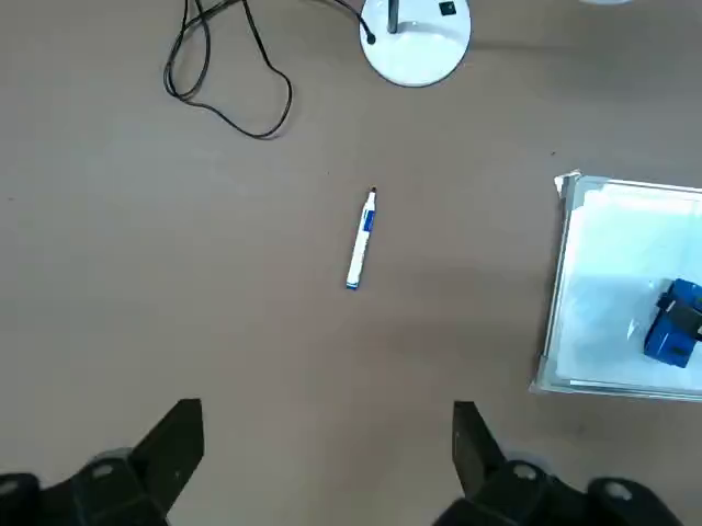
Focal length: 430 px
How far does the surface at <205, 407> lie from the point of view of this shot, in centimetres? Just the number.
58.6
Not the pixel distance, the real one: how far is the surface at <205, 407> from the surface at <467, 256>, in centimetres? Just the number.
41.4
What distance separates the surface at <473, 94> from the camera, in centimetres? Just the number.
54.7
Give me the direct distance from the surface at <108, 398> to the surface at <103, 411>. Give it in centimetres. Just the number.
2.0
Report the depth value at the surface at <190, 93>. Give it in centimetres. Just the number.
54.0
